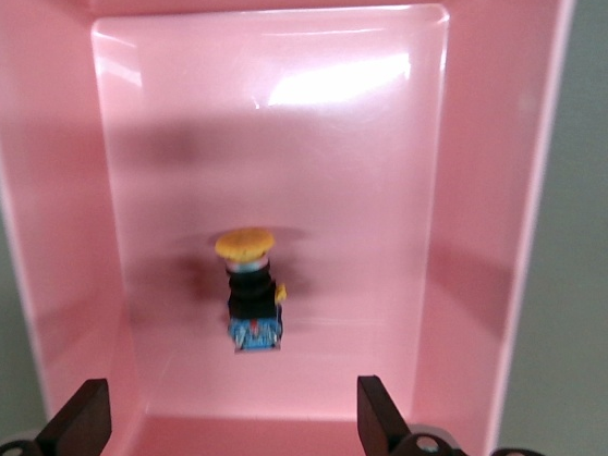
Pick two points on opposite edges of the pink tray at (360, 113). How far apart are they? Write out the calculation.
Physical span ≈ 24.8 cm
Edge pixels: (8, 230), (532, 230)
Apparent span = 532 - 8 = 524 px
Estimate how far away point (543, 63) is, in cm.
16.5
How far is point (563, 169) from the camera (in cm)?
27.1
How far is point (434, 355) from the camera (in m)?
0.28
